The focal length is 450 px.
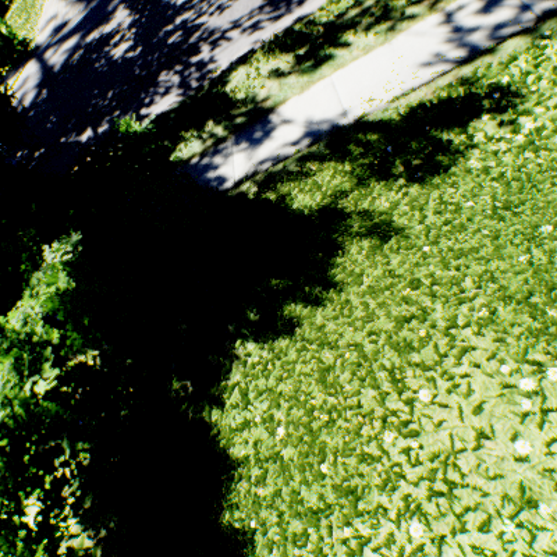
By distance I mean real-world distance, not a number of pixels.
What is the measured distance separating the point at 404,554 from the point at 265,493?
1081 millimetres

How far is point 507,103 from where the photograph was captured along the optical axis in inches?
185

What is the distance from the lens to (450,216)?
14.2ft

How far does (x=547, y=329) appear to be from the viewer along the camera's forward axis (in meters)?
3.46

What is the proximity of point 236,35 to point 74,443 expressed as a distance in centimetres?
792

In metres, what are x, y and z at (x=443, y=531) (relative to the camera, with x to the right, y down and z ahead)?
(0.99, 1.54, 3.17)

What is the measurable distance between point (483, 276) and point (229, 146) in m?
4.35

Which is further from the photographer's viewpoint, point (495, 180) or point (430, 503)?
point (495, 180)

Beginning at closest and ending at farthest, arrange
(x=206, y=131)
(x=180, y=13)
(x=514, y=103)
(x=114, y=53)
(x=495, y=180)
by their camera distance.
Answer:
(x=495, y=180)
(x=514, y=103)
(x=206, y=131)
(x=180, y=13)
(x=114, y=53)

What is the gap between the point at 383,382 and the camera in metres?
3.83

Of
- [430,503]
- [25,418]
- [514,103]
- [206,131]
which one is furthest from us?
[206,131]

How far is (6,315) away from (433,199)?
21.1ft

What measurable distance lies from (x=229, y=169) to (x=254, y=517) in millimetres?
4579

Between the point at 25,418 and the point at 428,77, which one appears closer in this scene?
the point at 25,418

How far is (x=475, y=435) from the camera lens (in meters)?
3.30

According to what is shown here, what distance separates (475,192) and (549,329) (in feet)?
4.58

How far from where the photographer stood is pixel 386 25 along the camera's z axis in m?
6.18

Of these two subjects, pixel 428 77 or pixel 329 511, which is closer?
pixel 329 511

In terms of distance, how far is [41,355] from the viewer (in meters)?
4.16

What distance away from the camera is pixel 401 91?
550 centimetres

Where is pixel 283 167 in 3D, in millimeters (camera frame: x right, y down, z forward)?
(48, -1527, 5966)

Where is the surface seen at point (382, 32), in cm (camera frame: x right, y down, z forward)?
(145, -349, 616)

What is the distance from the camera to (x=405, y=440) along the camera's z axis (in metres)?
3.55
